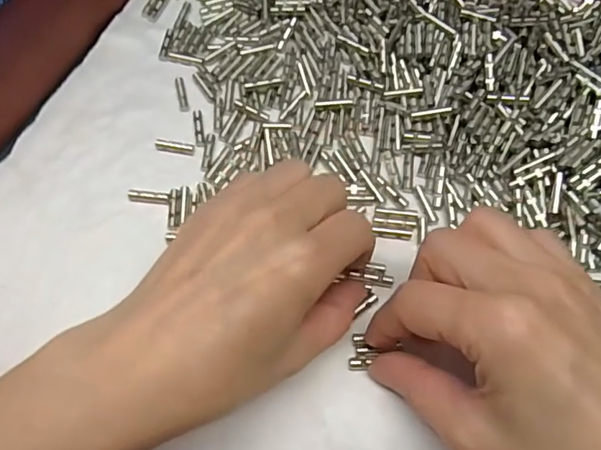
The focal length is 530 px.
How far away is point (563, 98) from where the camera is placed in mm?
267

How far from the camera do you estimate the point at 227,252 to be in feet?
0.599

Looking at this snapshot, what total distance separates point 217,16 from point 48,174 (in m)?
0.130

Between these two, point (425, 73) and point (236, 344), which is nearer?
point (236, 344)

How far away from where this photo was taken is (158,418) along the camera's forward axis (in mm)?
169

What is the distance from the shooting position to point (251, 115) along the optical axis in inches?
10.79

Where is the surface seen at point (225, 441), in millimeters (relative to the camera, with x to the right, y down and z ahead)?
(-31, 87, 220)

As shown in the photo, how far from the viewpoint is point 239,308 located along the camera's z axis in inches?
6.91

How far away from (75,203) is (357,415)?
0.544 ft

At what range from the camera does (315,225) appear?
195mm

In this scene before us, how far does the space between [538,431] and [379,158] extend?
14.3 cm

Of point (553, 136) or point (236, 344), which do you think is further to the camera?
point (553, 136)

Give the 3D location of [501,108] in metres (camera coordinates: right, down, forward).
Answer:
(0.100, -0.059, 0.270)

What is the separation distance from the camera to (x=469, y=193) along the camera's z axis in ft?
0.851

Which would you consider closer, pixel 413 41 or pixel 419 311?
pixel 419 311

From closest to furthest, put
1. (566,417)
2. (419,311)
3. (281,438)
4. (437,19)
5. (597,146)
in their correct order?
(566,417) → (419,311) → (281,438) → (597,146) → (437,19)

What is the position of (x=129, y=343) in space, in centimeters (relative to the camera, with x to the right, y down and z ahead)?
(-5.7, 3.9, 17.5)

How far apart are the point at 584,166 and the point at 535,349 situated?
0.129 meters

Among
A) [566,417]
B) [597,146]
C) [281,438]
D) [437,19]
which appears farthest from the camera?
[437,19]

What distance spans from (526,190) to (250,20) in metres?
0.175

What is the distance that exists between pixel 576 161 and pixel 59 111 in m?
0.264

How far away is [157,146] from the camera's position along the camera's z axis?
270 mm

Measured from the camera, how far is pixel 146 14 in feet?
0.994
